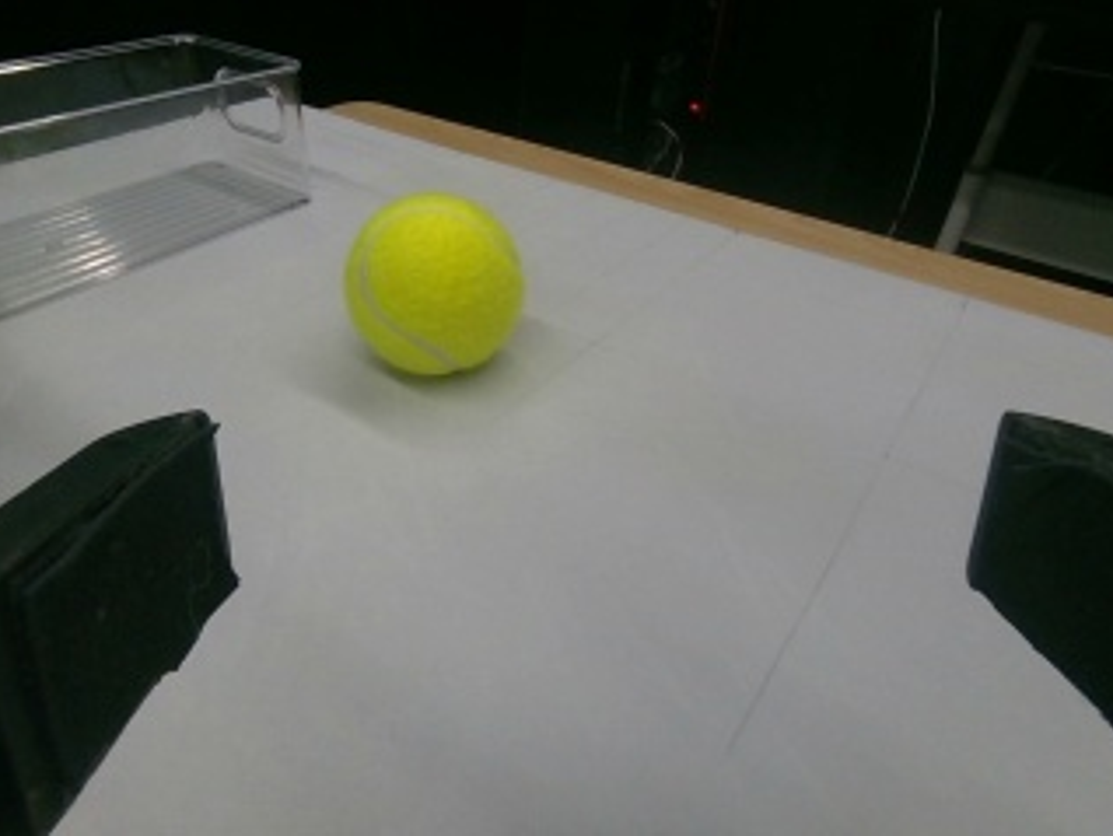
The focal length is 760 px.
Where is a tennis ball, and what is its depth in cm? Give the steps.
Position in the image: (435, 281)
Endpoints: (344, 283), (523, 283)
Apparent span = 523 - 344 = 179 px
True span: about 6.2 cm
Distance = focal length * true span / apparent span = 760 * 6.2 / 179 = 26.3 cm
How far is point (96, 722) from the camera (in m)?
0.065
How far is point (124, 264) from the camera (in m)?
0.349
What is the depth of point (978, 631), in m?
0.205
